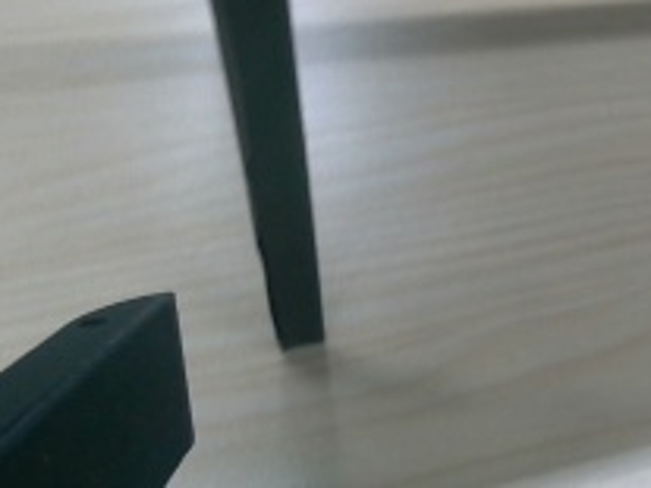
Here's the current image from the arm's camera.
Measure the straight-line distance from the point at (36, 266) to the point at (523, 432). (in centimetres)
The distance is about 18.3 centimetres.
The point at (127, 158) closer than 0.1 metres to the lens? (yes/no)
no
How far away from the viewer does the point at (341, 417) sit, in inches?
Depth: 8.7 inches.
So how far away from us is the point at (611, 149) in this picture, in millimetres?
301 millimetres or so.
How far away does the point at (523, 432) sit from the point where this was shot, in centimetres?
21.0 centimetres, roughly.
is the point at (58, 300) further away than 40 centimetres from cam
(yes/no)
no
